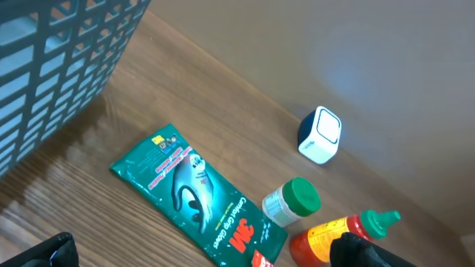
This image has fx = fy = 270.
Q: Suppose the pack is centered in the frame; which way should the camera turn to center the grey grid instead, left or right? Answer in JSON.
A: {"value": "left"}
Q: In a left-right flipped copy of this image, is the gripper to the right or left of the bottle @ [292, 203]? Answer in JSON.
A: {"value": "right"}
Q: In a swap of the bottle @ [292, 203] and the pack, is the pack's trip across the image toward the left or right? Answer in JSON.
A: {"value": "right"}
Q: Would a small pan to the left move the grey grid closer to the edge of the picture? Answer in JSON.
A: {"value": "no"}
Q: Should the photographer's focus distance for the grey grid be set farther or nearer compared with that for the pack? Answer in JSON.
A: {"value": "nearer"}
